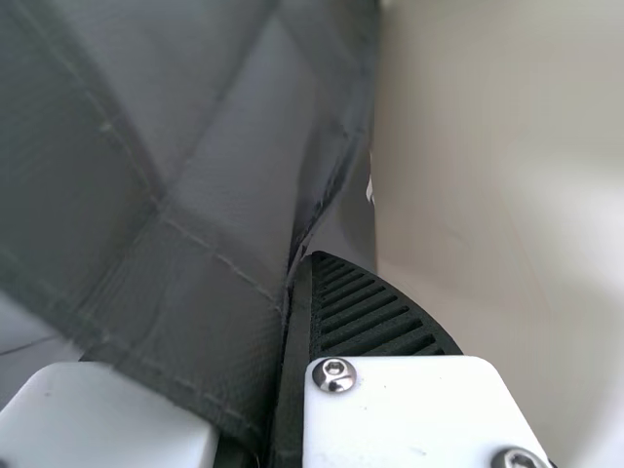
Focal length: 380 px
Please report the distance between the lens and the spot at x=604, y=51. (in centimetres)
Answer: About 20.7 cm
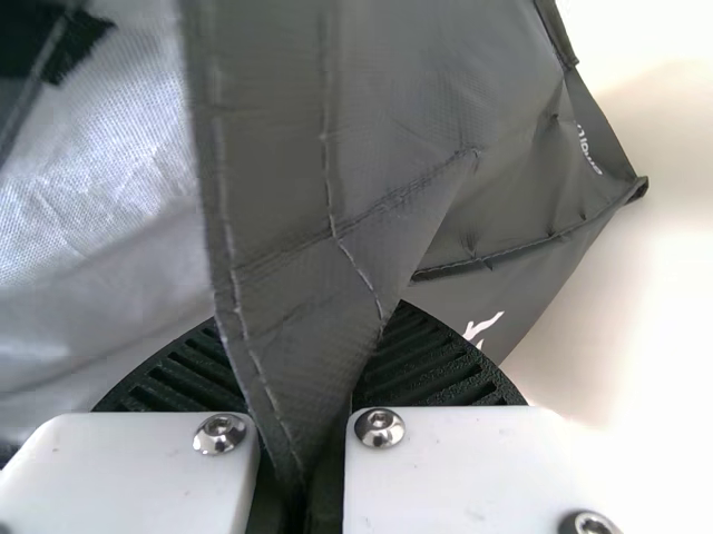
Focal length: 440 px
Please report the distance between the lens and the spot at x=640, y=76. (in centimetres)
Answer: About 38.9 cm
